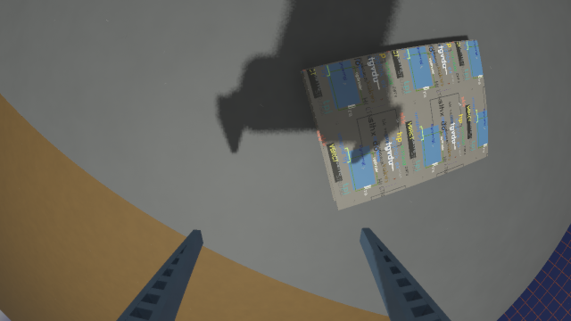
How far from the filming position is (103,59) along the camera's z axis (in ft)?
0.574

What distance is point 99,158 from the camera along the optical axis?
0.666 ft

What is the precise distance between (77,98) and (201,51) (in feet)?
0.470

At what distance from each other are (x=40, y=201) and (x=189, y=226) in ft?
4.667

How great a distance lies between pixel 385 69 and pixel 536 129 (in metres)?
0.268

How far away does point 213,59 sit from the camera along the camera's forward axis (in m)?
0.184

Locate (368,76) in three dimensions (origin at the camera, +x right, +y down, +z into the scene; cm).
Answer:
(6.3, -6.4, 17.5)

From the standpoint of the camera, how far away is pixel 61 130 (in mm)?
191

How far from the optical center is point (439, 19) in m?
0.176

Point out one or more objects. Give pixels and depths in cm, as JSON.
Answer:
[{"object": "book", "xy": [398, 118], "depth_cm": 18.5}]

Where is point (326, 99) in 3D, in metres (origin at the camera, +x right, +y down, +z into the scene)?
(0.030, -0.045, 0.179)

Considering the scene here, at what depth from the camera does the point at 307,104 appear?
198 mm

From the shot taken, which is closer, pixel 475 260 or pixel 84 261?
pixel 475 260

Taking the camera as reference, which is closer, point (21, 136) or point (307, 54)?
point (307, 54)

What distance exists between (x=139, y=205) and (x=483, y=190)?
386mm

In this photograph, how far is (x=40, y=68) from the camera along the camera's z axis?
16.8 centimetres

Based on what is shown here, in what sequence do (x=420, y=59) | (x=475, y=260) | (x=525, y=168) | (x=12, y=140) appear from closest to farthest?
(x=420, y=59), (x=525, y=168), (x=475, y=260), (x=12, y=140)

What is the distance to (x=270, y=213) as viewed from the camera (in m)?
0.226
